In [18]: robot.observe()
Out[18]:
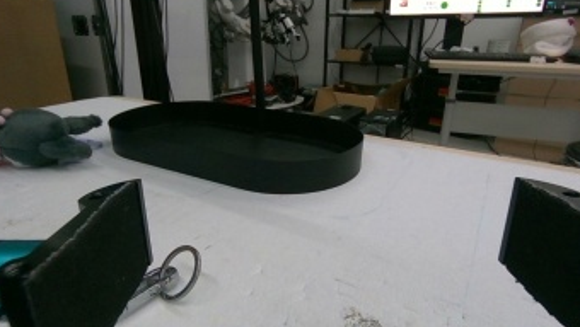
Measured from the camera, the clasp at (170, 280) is 20.0 centimetres away.
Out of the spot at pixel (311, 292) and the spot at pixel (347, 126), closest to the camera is the spot at pixel (311, 292).
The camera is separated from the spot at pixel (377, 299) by 19.2 centimetres.
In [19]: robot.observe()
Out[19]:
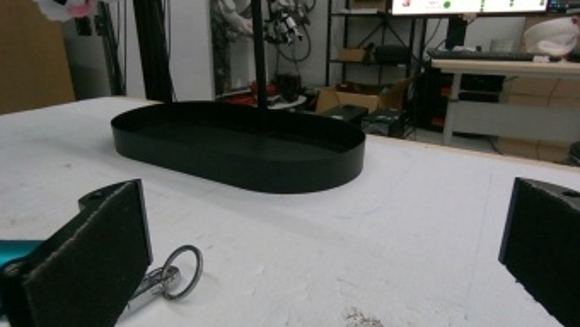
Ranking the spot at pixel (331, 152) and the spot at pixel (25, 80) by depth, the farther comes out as the spot at pixel (25, 80).
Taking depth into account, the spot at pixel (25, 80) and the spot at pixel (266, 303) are 216.1 centimetres apart.
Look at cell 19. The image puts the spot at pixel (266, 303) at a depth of 18.7 centimetres.
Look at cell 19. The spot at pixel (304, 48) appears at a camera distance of 346.5 centimetres.
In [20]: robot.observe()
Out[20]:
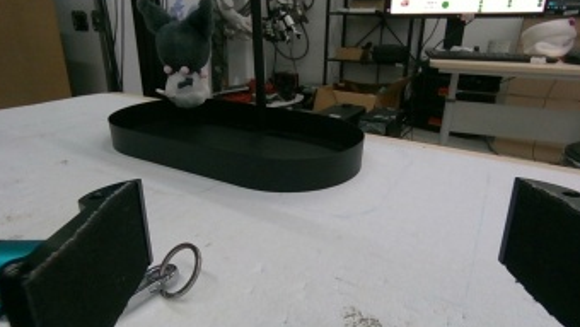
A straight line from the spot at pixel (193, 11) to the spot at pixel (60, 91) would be 197.9 centimetres long.
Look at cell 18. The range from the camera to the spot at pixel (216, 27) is 297.8 centimetres.
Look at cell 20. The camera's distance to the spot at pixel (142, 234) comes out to 8.6 centimetres.
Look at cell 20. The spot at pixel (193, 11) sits 42.9 centimetres from the camera.
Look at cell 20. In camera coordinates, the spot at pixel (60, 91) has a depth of 202.5 centimetres.
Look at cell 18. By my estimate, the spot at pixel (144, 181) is 33.2 centimetres from the camera.
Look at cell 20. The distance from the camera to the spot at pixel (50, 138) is 43.5 centimetres.
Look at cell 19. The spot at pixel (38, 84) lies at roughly 189.4 centimetres from the camera.
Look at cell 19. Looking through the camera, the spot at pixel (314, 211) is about 28.0 centimetres away.
